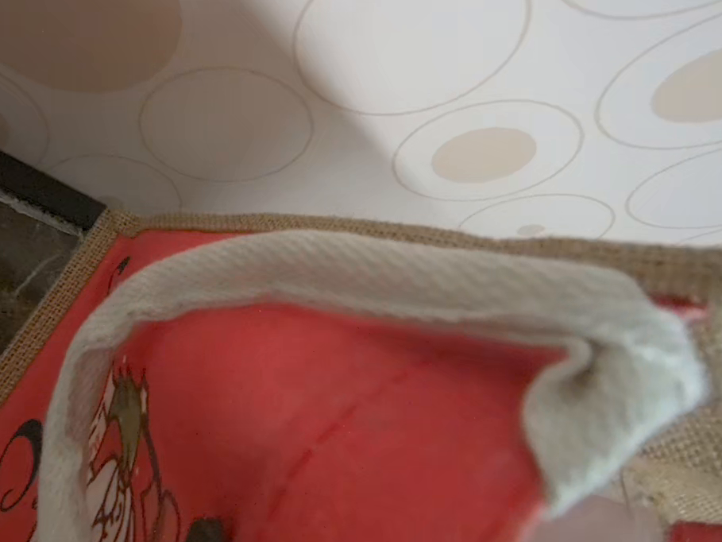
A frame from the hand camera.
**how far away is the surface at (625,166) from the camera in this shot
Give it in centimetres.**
37.3

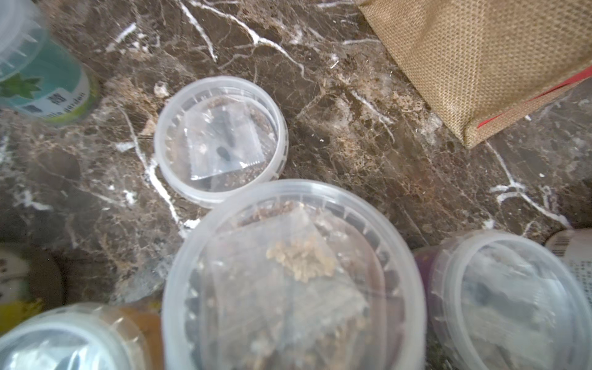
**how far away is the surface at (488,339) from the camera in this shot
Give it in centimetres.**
9.6

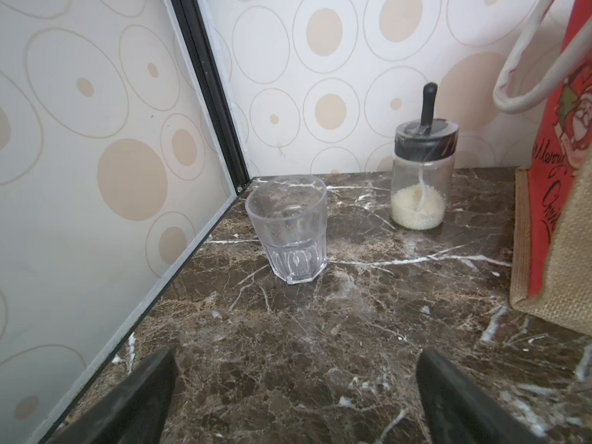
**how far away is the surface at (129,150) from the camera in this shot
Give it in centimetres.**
33.8

